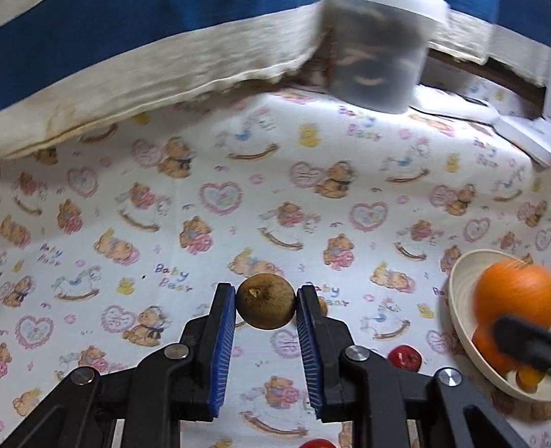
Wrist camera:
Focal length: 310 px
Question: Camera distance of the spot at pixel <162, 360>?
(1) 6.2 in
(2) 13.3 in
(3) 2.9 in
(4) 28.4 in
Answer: 3

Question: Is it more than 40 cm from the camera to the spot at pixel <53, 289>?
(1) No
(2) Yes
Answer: 1

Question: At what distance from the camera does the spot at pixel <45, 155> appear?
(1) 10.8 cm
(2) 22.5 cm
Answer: 2

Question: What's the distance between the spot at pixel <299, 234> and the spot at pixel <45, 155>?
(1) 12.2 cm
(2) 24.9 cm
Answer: 2

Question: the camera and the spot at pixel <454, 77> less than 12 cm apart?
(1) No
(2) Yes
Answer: 1

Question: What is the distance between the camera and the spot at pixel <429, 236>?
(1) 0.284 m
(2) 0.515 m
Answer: 1

